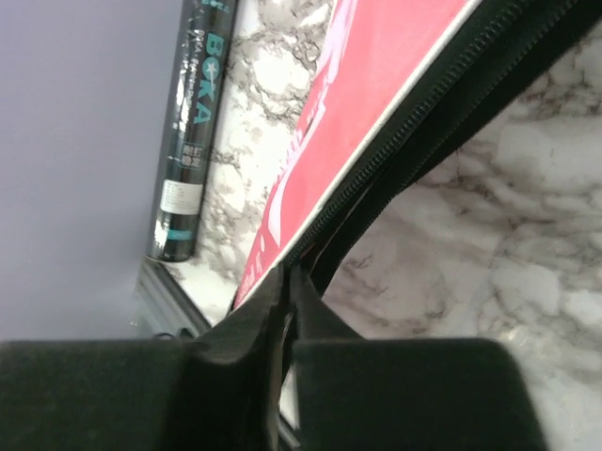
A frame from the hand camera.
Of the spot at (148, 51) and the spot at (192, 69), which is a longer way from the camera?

The spot at (148, 51)

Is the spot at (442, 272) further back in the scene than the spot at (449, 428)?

Yes

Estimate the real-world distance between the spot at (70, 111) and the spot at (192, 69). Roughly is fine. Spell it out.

Two hundred millimetres

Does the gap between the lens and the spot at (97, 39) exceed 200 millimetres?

Yes

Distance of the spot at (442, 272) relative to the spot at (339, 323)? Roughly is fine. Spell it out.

Two hundred twenty-two millimetres

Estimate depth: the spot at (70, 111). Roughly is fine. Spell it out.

Five hundred twenty-one millimetres

